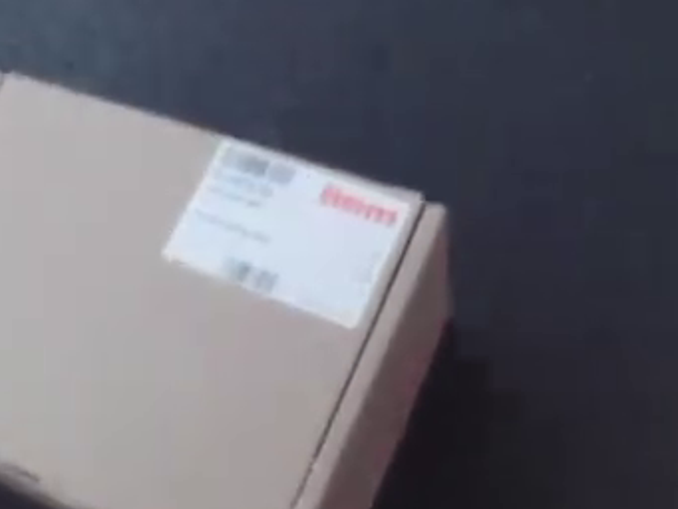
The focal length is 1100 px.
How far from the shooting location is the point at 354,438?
322 mm

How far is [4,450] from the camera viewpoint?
322 mm

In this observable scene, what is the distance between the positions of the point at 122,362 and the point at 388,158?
17.0cm

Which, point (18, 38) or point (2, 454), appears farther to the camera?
point (18, 38)

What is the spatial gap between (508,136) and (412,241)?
13.4 cm

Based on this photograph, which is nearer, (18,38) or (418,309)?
(418,309)

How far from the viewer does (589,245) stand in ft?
1.40

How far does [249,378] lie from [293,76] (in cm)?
19.6

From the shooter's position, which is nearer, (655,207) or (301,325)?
(301,325)

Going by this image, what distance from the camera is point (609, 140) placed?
0.45 metres

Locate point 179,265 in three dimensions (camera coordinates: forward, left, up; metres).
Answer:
(0.341, 0.049, -0.003)

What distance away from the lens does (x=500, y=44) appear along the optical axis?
0.48 meters

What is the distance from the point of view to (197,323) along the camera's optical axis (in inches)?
13.06

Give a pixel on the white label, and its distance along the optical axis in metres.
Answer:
[289, 229], 0.342 metres

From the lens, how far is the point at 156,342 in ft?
1.08

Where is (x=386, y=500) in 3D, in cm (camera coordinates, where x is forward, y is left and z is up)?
(39.2, -1.8, -9.0)

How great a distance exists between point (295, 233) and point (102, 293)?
64 mm

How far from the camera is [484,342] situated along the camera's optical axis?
0.41m
